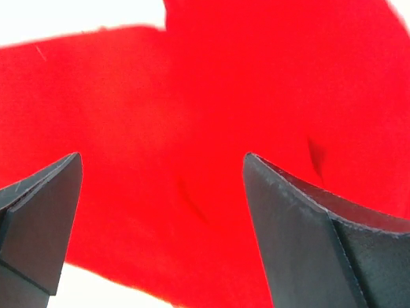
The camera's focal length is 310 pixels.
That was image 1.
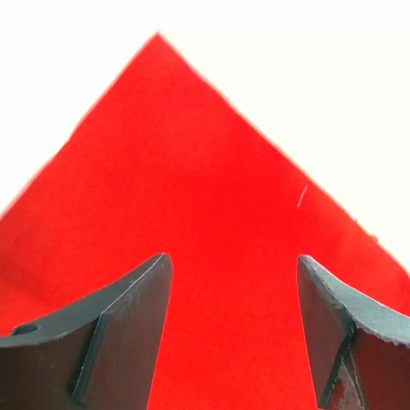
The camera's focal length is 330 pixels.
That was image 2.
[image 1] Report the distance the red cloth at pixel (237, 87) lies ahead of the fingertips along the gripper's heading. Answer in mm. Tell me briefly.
Looks like 137mm.
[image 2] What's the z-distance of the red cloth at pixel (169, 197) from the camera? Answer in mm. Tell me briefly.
Roughly 267mm from the viewpoint.
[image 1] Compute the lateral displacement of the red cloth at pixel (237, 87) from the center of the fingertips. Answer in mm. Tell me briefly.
My estimate is 71mm to the right.
